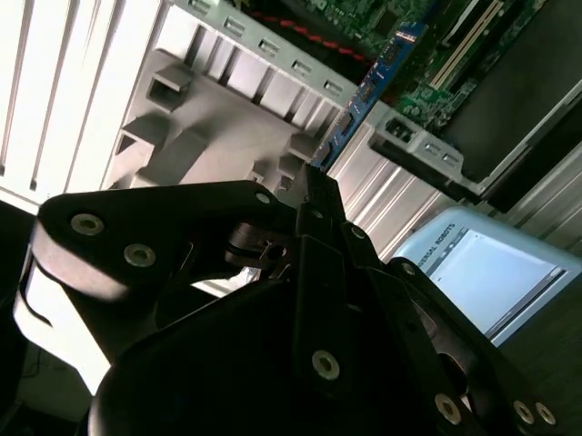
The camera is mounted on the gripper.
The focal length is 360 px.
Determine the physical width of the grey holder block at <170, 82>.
0.039 m.

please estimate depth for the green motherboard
0.329 m.

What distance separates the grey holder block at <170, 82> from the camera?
0.342 m.

